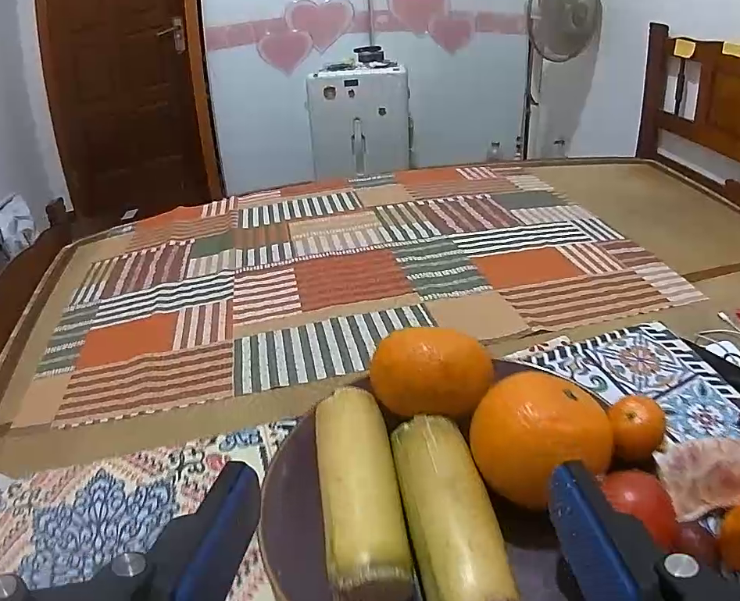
When the spot at pixel <100, 305> and the spot at pixel <66, 143> are compared by distance to the camera, the closer is the spot at pixel <100, 305>.
The plate at <289, 542> and the spot at pixel <215, 106> are 6.5 ft apart.
The depth of the spot at pixel <137, 151> exceeds that of the plate at <289, 542> by 7.1 ft.
The spot at pixel <720, 211> and the spot at pixel <394, 564> are 4.6 ft apart.
Taking depth into account, the spot at pixel <66, 143> and the spot at pixel <46, 136> are 0.4 ft apart.
The spot at pixel <720, 211> lies at roughly 3.6 ft from the camera.
